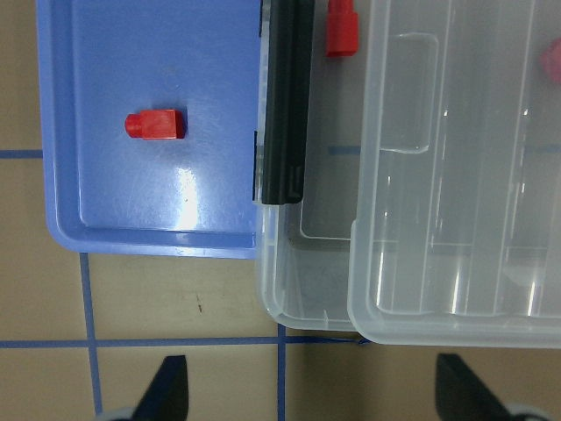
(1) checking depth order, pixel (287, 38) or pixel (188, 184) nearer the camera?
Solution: pixel (287, 38)
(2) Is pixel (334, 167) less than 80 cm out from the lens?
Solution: yes
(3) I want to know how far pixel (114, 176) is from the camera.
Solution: 47.3 cm
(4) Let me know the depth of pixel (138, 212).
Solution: 48.1 cm
